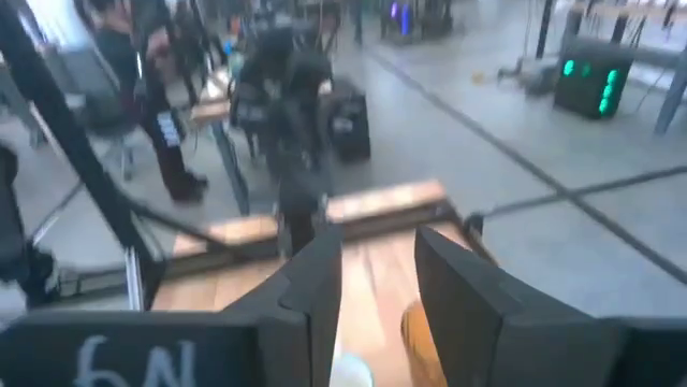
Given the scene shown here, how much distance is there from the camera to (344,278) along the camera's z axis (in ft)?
2.476

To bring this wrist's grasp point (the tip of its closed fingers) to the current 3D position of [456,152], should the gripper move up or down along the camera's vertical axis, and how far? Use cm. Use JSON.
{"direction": "up", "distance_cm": 36.2}

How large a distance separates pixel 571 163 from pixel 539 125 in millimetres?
719

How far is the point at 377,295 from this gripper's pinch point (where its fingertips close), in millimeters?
630

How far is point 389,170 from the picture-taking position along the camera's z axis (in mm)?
2758

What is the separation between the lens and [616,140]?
276.4 centimetres

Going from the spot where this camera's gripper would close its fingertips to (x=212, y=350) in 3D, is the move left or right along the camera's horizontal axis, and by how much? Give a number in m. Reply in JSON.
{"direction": "left", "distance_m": 0.024}

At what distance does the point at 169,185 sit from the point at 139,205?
220.9 centimetres

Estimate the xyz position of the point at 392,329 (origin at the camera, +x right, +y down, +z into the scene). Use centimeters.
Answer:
(8.9, 24.9, 63.8)

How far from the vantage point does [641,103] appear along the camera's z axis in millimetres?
3217

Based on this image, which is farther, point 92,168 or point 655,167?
point 655,167

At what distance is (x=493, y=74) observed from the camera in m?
4.320

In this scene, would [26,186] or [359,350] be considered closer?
[359,350]

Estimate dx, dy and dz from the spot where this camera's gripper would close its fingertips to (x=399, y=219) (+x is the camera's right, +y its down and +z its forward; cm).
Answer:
(13.1, 4.8, 77.4)

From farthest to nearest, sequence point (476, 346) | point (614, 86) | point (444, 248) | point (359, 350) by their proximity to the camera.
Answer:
1. point (614, 86)
2. point (359, 350)
3. point (444, 248)
4. point (476, 346)

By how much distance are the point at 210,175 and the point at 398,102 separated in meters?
2.207

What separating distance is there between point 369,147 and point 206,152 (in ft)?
5.496

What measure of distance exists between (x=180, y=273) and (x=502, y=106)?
142.00 inches

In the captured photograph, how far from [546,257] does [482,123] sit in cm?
178.8

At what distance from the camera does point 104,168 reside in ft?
2.095

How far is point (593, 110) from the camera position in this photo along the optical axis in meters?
3.068

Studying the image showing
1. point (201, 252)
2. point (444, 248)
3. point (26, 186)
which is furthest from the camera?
point (26, 186)

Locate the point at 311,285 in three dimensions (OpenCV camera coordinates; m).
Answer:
(-0.007, 0.019, 0.073)

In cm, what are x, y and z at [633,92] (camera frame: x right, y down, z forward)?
(273.2, -94.6, 324.5)

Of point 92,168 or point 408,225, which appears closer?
point 92,168

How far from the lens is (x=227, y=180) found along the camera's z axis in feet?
9.785

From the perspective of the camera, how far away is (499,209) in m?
2.208
